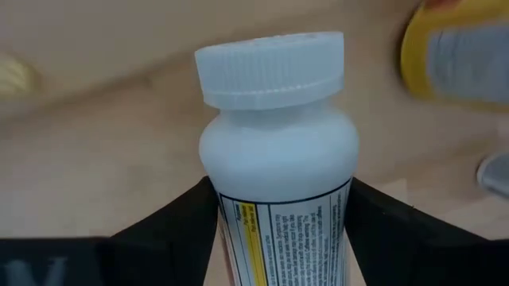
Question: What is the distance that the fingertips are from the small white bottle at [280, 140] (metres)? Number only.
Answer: 0.040

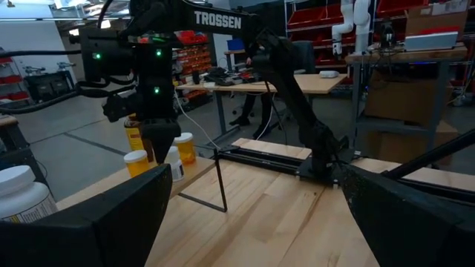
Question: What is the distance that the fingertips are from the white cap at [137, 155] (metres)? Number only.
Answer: 0.432

